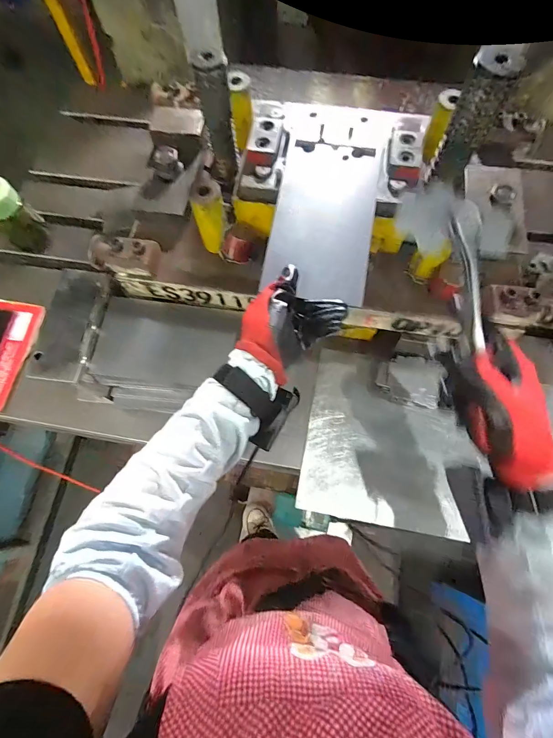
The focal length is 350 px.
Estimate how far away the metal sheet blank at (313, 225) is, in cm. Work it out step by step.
Edges: (339, 147), (309, 298)
Actual size: about 19.0 cm
Apparent size = sqrt((339 - 309)^2 + (298 - 147)^2) = 154 px
Distance = focal length * actual size / apparent size = 350 * 19.0 / 154 = 43.2 cm
